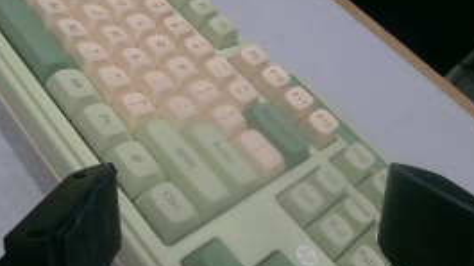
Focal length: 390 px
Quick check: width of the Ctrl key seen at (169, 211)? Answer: 16 mm
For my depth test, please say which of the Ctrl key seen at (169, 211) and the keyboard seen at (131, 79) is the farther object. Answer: the keyboard
